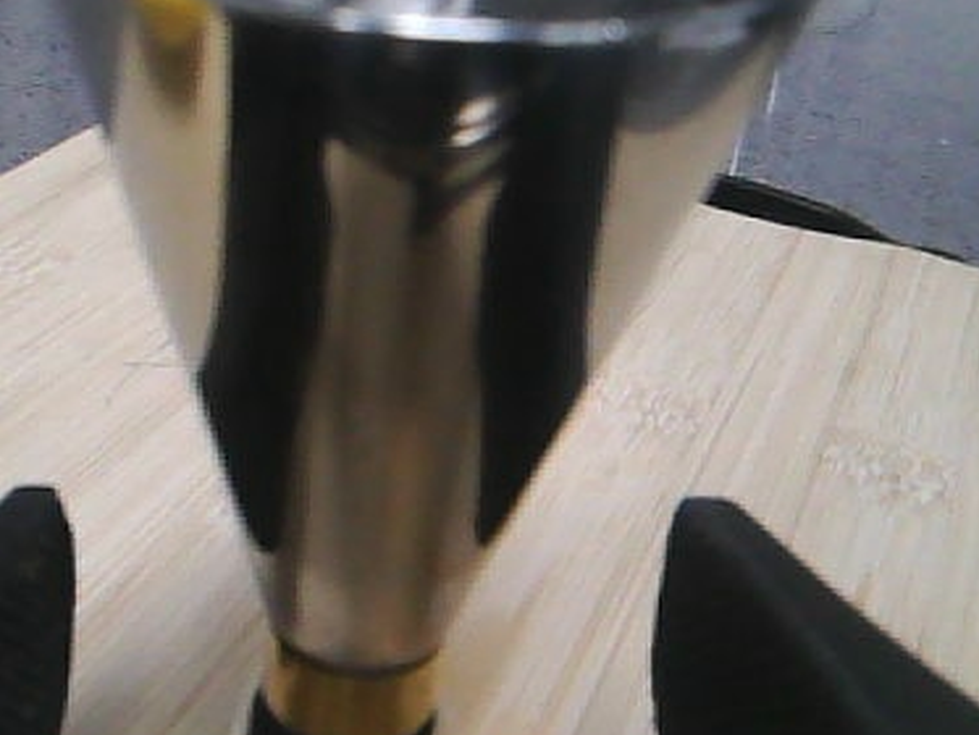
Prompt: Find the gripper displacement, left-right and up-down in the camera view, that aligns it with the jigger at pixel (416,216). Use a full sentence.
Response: The horizontal and vertical correction to target the jigger at pixel (416,216) is 0.1 inches right and 1.9 inches up.

